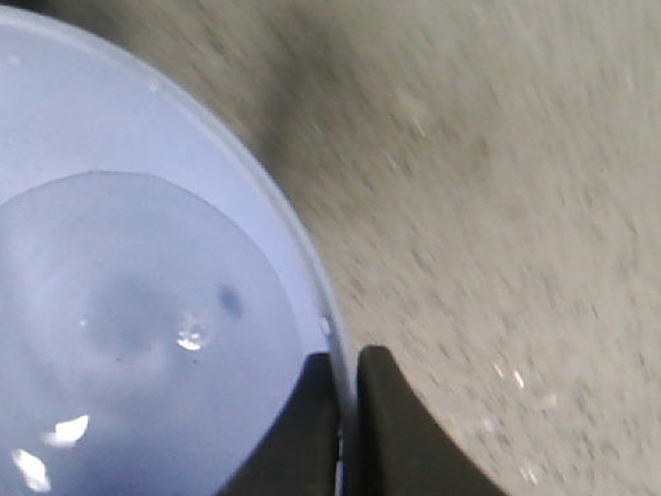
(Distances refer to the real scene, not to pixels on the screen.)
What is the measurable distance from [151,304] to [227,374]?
0.024 m

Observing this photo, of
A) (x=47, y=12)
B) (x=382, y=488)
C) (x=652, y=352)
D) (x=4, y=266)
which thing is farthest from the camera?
(x=47, y=12)

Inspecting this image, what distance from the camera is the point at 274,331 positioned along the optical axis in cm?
14.4

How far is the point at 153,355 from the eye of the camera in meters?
0.151

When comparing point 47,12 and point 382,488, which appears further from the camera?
point 47,12

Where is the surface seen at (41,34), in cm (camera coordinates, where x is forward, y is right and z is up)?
(11.2, -5.0, 3.7)

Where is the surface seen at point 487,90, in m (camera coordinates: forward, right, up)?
(0.253, 0.063, 0.063)

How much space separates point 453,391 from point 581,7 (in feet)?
0.524

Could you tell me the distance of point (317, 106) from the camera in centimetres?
26.3

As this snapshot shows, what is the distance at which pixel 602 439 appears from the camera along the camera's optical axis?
0.769ft

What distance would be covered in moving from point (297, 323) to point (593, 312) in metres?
0.144

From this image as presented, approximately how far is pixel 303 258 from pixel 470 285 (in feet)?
0.400

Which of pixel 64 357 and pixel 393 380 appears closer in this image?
pixel 393 380

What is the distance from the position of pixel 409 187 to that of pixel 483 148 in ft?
0.109

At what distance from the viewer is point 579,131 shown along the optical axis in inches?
9.68

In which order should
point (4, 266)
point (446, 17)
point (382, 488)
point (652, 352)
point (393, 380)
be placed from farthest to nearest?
point (446, 17) → point (652, 352) → point (4, 266) → point (393, 380) → point (382, 488)

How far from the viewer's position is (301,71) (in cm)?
26.6

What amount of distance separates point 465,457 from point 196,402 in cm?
8.5

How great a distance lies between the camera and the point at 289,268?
0.460ft

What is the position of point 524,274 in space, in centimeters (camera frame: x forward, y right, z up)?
(24.4, 7.4, -1.0)

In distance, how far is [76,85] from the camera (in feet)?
0.401

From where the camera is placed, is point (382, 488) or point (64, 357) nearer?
point (382, 488)

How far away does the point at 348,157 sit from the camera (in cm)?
25.8
